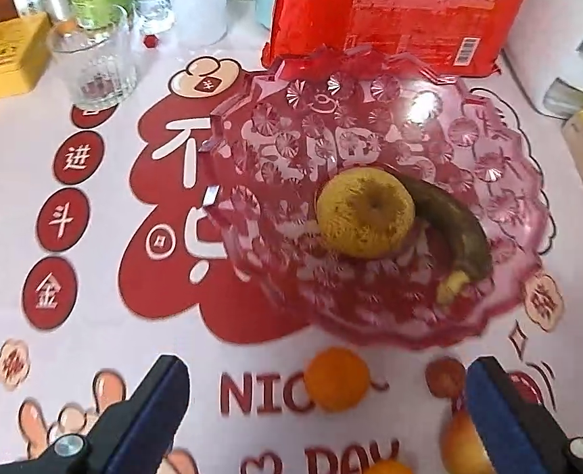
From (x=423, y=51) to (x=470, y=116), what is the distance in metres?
0.10

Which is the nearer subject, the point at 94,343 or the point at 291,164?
the point at 94,343

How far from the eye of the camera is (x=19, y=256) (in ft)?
1.02

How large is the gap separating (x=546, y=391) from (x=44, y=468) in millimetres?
368

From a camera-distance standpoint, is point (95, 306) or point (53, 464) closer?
point (53, 464)

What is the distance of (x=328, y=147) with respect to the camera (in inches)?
14.89

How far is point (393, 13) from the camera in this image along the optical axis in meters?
0.35

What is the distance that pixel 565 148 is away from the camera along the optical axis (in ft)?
1.40

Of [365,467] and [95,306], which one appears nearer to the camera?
[365,467]

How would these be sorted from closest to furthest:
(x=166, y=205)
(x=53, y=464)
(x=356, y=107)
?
1. (x=53, y=464)
2. (x=166, y=205)
3. (x=356, y=107)

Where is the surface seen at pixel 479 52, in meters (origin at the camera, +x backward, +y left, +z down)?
(-0.413, -0.214, -0.217)

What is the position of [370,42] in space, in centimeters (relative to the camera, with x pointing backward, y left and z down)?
(-37.7, -7.5, -19.4)

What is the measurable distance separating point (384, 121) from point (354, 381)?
24.5 cm

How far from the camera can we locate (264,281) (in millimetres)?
315

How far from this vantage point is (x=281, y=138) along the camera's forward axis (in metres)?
0.35

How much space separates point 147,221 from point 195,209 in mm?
42

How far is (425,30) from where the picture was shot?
14.74 inches

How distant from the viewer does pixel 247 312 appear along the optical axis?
309mm

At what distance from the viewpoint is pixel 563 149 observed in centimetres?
42.5

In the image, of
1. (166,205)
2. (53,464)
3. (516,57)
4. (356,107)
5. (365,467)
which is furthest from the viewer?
(516,57)

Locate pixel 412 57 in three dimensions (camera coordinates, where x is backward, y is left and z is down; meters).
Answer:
(-0.357, -0.111, -0.171)

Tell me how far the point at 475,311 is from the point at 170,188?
264mm

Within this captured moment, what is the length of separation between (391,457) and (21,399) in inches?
11.40
